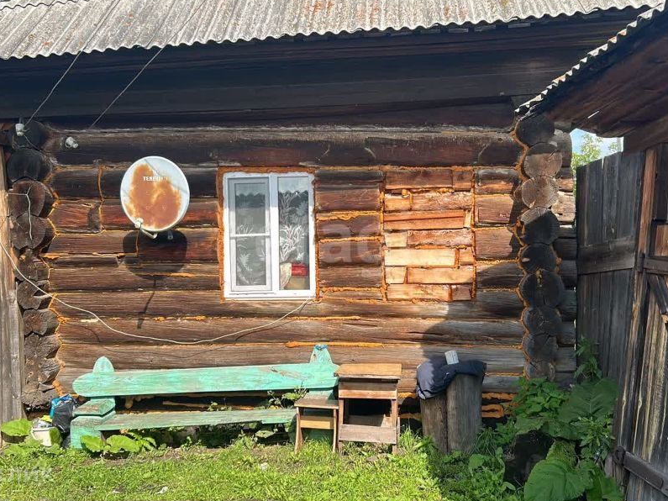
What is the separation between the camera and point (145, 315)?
5.98 meters

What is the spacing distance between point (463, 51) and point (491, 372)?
3212 mm

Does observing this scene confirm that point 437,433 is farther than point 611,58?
Yes

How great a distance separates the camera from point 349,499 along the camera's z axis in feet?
14.1

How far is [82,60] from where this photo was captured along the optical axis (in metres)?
5.52

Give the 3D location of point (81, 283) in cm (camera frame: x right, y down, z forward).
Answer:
(-277, 36, 601)

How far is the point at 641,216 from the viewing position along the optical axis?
13.6ft

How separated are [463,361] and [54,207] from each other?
4.62 m

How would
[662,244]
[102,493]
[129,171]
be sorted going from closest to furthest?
[662,244], [102,493], [129,171]

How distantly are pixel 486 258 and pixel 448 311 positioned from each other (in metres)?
0.66

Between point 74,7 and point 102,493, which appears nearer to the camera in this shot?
point 102,493

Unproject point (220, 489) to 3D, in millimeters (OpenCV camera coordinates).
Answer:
(-948, 1998, 4600)

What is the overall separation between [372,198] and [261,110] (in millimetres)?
1478

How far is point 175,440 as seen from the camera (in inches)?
225

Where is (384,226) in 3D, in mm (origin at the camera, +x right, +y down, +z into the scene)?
(522, -248, 5665)

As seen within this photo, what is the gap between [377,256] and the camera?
566cm

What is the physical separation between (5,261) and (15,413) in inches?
64.8

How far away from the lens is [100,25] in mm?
5758

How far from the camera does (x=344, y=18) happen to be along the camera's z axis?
525cm

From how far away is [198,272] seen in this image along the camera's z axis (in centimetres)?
586

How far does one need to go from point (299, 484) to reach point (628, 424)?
261 cm

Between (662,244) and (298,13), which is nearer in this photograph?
(662,244)

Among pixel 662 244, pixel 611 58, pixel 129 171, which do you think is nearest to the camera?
pixel 611 58
